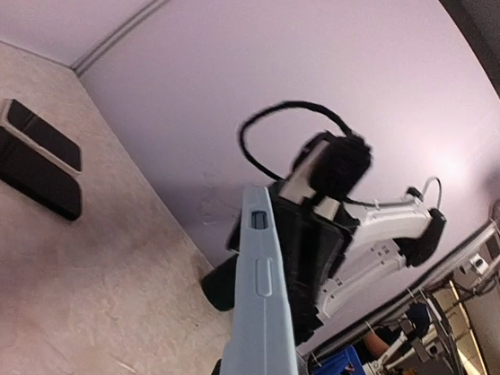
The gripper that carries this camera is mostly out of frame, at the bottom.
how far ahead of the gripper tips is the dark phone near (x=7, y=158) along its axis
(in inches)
9 inches.
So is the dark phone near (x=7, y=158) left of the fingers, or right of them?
For the dark phone near (x=7, y=158), it's left.
